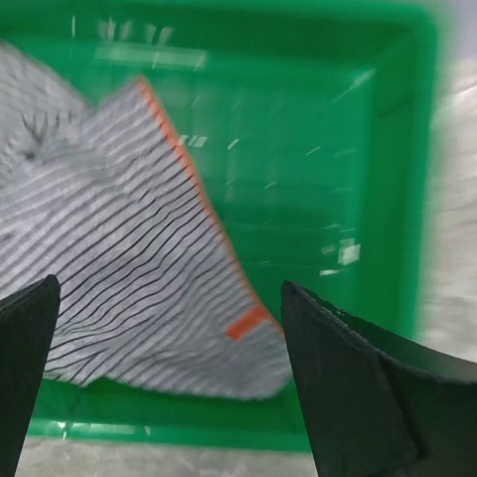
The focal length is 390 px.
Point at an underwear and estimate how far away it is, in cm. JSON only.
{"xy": [95, 248], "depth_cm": 22.4}
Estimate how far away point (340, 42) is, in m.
0.23
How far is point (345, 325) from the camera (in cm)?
9.7
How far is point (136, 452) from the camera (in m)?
0.26
